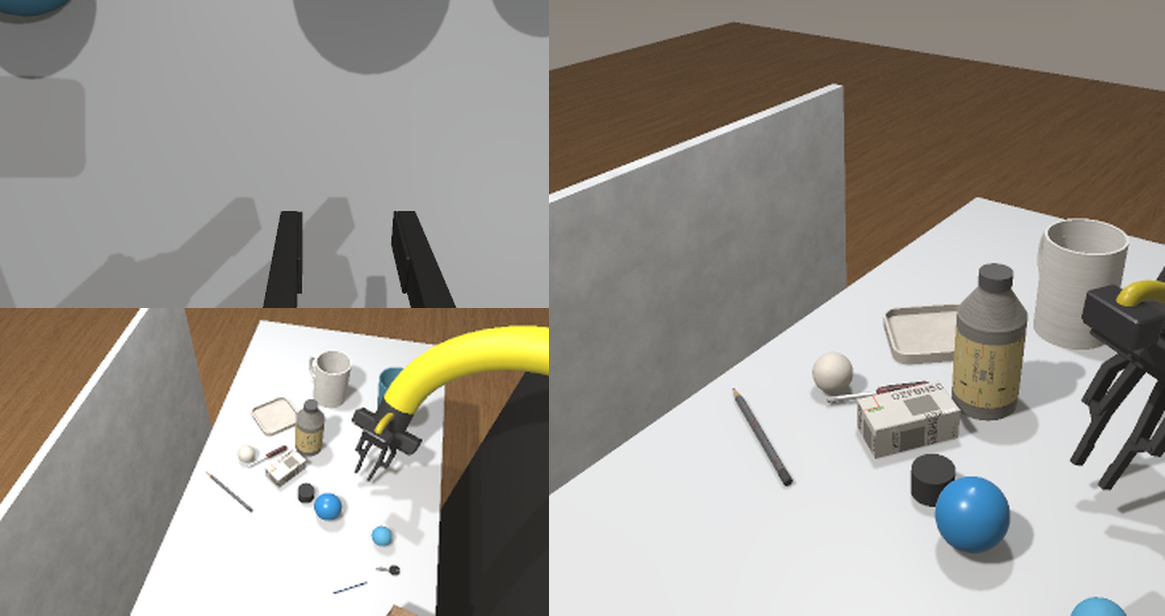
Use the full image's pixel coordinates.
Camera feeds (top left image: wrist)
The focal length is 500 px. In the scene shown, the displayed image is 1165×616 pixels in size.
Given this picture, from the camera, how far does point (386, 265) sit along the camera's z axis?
172mm

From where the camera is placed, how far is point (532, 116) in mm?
172

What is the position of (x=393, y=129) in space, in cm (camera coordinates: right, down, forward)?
(4.2, -0.9, 17.5)

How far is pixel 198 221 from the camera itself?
17.7 centimetres

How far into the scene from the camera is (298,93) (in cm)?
17.7

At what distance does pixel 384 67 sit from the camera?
0.577ft

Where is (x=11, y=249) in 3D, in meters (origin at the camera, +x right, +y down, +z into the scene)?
(-0.090, 0.033, 0.181)

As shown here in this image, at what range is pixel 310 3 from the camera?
0.18 metres

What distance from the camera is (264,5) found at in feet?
0.59

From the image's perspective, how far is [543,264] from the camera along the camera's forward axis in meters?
0.17

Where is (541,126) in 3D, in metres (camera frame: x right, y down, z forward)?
(0.094, -0.010, 0.171)

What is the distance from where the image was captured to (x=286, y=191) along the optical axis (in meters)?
0.18
